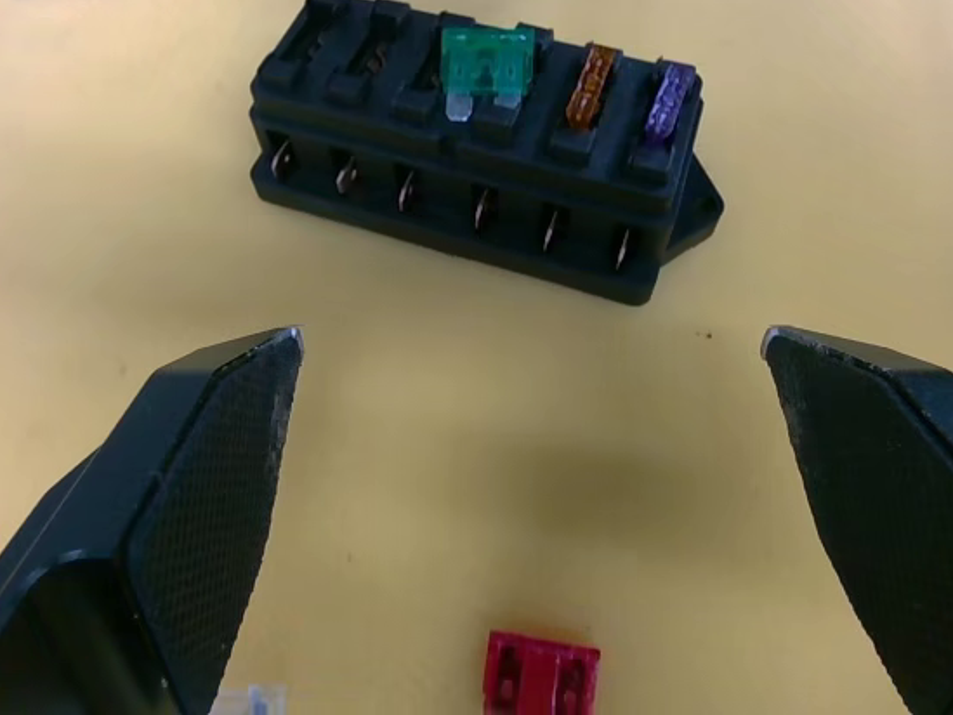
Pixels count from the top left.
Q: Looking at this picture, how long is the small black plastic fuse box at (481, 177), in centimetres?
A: Looks like 10.2 centimetres.
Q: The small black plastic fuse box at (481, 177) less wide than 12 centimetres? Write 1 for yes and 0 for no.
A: 1
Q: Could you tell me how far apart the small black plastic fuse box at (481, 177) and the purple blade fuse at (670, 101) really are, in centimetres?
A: I'd say 3.9 centimetres.
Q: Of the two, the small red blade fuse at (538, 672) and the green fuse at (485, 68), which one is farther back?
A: The green fuse is farther.
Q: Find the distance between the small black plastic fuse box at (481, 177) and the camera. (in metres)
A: Roughly 0.136 metres from the viewpoint.
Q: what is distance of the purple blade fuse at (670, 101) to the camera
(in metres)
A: Estimated at 0.128 metres.
